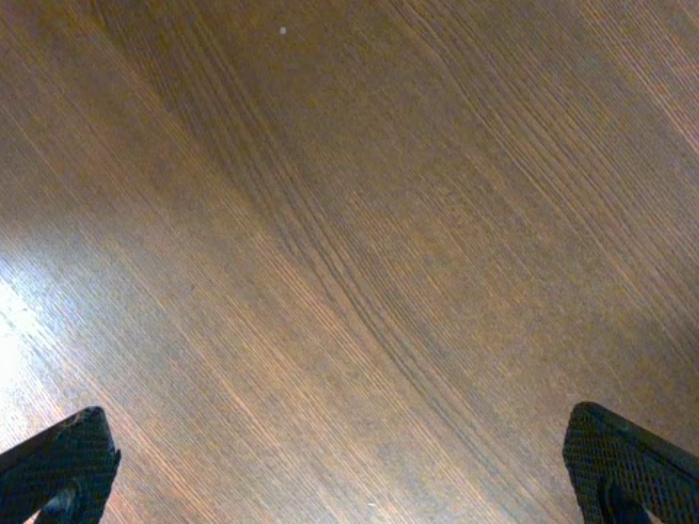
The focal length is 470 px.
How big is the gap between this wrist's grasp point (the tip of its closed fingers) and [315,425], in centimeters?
26.7

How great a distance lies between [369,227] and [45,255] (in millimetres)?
244

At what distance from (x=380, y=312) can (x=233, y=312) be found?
0.108 m

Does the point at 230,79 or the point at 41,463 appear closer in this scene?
the point at 41,463

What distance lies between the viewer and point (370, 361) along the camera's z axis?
1.137ft

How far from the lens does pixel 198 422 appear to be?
0.349m

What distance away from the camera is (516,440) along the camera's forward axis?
1.129 ft

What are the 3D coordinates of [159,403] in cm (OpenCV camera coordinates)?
(-14.1, 10.6, 34.9)

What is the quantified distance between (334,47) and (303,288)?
0.180 meters

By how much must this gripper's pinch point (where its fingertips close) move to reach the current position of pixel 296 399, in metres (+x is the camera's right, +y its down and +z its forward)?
(-0.037, 0.067, 0.252)

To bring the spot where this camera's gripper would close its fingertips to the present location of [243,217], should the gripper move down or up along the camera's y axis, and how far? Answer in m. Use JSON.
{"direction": "up", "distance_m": 0.067}

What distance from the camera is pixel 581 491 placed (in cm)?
9.0

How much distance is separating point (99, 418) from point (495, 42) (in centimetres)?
35.5

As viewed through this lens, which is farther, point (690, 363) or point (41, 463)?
point (690, 363)

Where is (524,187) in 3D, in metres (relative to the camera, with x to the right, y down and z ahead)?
(0.128, -0.055, 0.345)

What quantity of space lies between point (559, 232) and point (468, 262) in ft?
0.231

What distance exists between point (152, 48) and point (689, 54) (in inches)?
15.59

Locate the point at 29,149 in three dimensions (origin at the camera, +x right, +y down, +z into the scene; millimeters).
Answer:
(-241, -85, 352)

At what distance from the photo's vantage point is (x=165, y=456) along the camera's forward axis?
0.349 m

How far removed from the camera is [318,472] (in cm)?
34.7

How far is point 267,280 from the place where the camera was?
0.348 metres

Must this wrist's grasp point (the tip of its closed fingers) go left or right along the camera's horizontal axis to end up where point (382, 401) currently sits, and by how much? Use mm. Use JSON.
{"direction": "right", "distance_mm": 26}

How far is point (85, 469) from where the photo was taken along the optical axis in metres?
0.084

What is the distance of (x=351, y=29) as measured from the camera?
13.71 inches

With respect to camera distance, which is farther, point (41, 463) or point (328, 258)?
point (328, 258)
